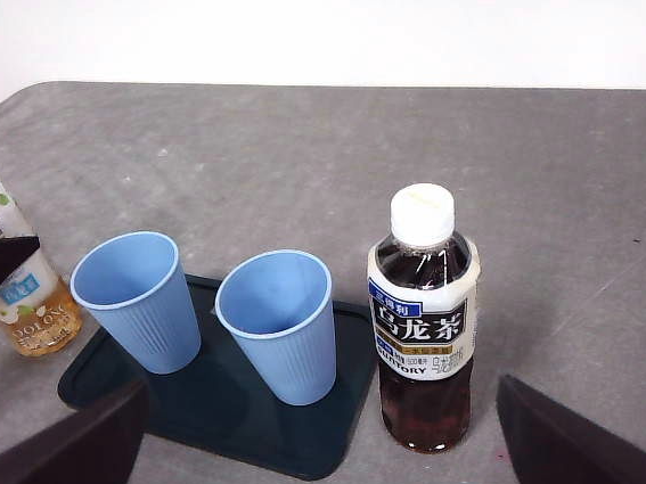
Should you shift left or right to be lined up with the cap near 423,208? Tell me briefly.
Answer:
Right, as far as I can tell.
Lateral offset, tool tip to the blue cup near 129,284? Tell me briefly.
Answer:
For the blue cup near 129,284: 16.5 cm to the left.
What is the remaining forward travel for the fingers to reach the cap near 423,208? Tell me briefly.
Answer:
14.0 cm along the approach axis.
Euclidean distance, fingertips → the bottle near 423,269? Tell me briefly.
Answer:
My estimate: 14.8 cm.
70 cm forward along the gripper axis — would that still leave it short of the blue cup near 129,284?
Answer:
No
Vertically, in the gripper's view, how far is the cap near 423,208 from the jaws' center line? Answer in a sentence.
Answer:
I'd say 1.0 cm up.
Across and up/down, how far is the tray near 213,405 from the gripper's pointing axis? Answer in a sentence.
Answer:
The in-plane displacement from the gripper axis to the tray near 213,405 amounts to 9.0 cm to the left and 18.5 cm down.
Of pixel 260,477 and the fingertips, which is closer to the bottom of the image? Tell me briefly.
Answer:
Pixel 260,477 is nearer the bottom of the image than the fingertips.
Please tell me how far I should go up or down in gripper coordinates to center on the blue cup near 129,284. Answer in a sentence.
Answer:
The up/down move of the end effector in its own frame that lines it up with the blue cup near 129,284 is 9.8 cm down.
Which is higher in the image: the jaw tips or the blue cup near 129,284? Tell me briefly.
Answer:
In the image, the blue cup near 129,284 appears higher than the jaw tips.
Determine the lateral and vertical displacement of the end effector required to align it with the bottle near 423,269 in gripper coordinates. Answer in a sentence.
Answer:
Aligning the claw with the bottle near 423,269 in the tool frame takes 5.0 cm to the right and 2.1 cm down.
